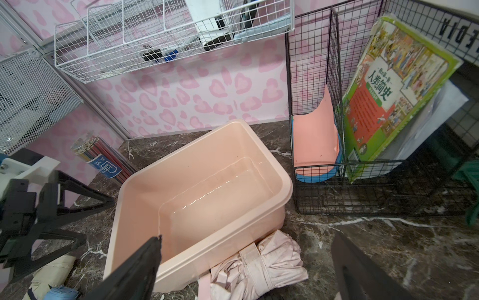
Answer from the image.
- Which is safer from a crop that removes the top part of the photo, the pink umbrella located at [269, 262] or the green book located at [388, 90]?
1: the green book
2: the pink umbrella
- 2
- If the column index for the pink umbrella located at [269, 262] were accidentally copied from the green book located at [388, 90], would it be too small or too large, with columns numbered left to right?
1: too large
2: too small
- 1
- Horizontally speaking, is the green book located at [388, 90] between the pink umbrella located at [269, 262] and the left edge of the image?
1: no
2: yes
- 1
